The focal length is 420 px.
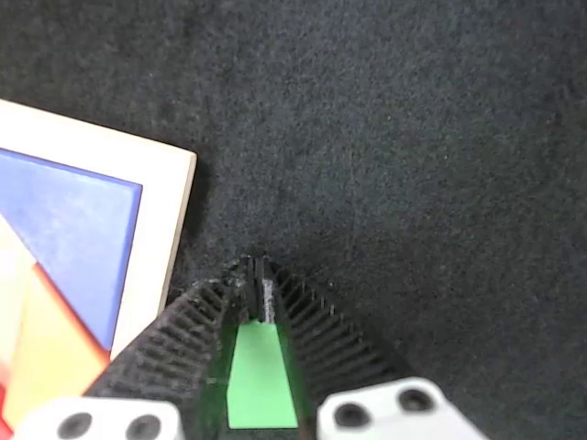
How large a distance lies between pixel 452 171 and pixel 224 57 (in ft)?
0.223

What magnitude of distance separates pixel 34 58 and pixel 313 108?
7.2 cm

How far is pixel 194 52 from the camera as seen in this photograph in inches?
4.19

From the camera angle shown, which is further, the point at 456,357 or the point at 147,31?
the point at 456,357

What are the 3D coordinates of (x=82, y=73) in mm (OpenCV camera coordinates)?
(-53, -36, 107)

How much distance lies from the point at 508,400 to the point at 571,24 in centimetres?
10.9

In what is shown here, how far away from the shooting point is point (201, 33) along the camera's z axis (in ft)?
0.346

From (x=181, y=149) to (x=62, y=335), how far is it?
6.0cm

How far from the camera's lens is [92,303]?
0.114 m

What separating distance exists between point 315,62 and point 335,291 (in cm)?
6.3

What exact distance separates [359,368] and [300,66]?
7.4 centimetres

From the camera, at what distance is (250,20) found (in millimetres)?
105

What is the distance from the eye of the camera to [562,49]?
10.8 centimetres

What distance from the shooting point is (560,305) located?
123mm

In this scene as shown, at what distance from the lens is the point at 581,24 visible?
10.7 centimetres

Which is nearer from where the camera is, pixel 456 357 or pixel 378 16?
pixel 378 16

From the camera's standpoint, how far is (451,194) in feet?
0.379

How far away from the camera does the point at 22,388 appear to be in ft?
0.386

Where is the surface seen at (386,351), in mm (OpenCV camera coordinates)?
(21, 29, 89)

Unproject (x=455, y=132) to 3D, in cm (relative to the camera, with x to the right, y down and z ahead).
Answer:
(4.5, -2.2, 11.2)
